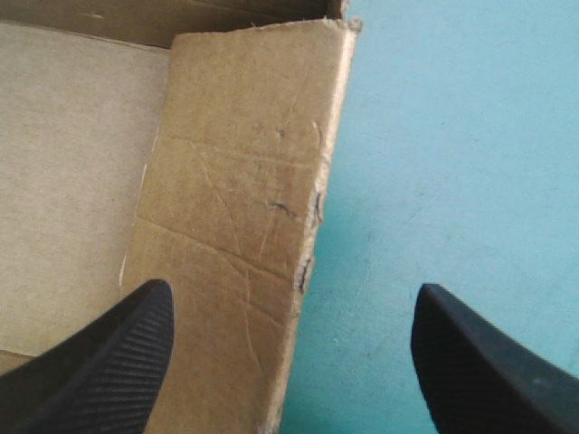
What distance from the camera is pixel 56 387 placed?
0.070m

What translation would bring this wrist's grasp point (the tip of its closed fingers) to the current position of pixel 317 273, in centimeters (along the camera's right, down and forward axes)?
(1.5, 1.1, 12.4)

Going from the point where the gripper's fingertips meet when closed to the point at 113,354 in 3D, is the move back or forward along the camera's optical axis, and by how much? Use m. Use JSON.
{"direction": "back", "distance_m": 0.037}

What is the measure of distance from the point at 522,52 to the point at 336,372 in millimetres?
198

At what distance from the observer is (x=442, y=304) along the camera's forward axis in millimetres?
105

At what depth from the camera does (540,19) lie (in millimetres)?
237

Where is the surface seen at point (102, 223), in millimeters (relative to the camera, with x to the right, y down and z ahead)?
(-101, 15, 243)

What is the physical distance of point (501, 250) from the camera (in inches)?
9.57

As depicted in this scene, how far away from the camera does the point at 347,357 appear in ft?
0.811

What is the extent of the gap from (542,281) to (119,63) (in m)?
0.255

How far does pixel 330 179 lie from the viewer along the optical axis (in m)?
0.244

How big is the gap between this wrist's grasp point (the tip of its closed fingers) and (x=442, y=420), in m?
0.043

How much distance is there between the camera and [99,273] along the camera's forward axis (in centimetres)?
24.5

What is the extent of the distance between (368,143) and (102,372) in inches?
7.46

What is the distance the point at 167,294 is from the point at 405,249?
16.0cm

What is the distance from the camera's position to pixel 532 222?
0.242m

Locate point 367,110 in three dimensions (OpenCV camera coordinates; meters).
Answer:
(0.043, -0.046, 0.242)

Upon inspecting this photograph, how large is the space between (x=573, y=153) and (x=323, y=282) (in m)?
0.150

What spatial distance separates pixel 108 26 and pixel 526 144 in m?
0.224

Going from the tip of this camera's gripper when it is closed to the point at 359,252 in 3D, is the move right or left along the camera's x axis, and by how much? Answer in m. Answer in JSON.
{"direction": "right", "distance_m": 0.038}

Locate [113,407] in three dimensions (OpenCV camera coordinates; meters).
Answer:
(-0.033, 0.040, 0.086)

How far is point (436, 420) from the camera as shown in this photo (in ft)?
0.350
